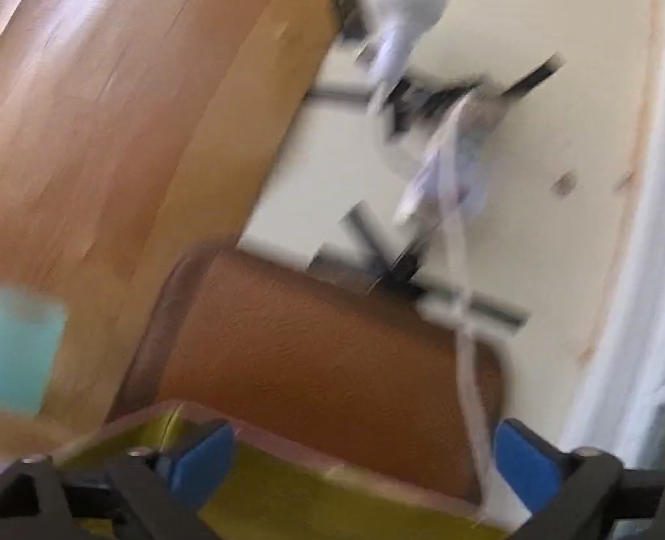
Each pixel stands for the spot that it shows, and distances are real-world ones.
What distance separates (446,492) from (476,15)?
549 mm

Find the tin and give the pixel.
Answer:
(310, 499)

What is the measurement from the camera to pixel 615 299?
507 mm

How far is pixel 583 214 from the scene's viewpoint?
51.4 cm

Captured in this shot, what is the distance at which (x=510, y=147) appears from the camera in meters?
0.51

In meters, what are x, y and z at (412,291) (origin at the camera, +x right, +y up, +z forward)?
(0.078, -0.020, 0.474)

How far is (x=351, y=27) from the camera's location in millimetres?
488

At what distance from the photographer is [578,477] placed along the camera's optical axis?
0.246 ft

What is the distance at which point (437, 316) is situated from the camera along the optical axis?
1.531ft

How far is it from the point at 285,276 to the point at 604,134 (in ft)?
1.42

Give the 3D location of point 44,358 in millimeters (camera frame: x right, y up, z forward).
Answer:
(-241, -68, 349)

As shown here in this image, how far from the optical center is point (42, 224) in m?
0.45

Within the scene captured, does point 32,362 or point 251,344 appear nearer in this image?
point 32,362

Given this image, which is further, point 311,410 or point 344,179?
point 344,179

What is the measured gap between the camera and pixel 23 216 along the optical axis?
45.0 centimetres

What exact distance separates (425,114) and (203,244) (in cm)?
26.3

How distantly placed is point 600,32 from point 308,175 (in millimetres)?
473

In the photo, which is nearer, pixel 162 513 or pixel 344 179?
pixel 162 513
